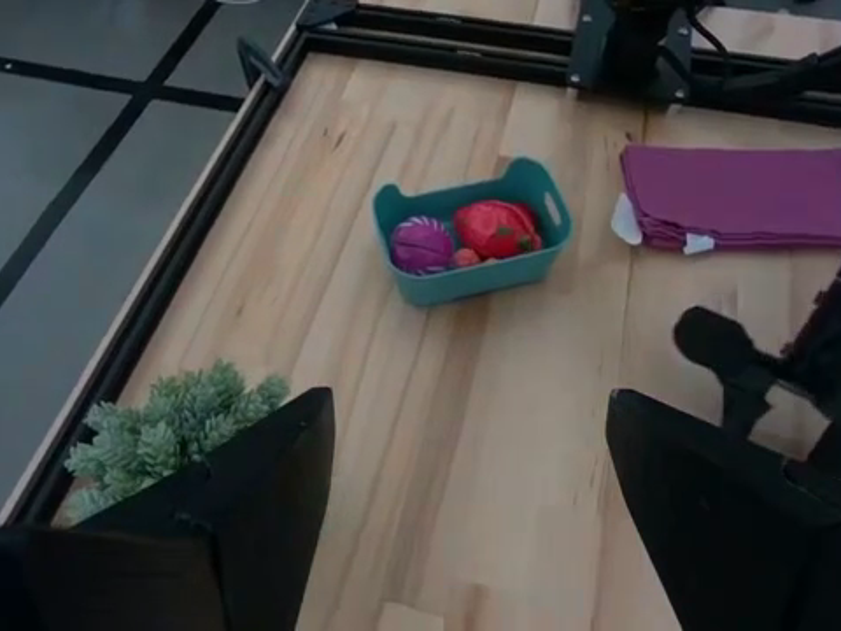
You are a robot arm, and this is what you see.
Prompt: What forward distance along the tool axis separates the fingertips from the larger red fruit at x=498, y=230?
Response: 37.1 centimeters

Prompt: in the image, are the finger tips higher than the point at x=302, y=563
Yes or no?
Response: Yes

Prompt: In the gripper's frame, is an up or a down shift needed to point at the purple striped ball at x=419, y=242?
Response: Down

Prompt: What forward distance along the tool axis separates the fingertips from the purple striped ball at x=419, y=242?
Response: 36.2 centimeters

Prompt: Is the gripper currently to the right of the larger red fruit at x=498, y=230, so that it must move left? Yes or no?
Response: No

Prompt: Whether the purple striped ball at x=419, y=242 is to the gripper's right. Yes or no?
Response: No

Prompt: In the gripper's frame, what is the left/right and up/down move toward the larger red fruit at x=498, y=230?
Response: Right: 5.4 centimeters / down: 3.5 centimeters

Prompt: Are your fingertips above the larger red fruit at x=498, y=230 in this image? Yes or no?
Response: No

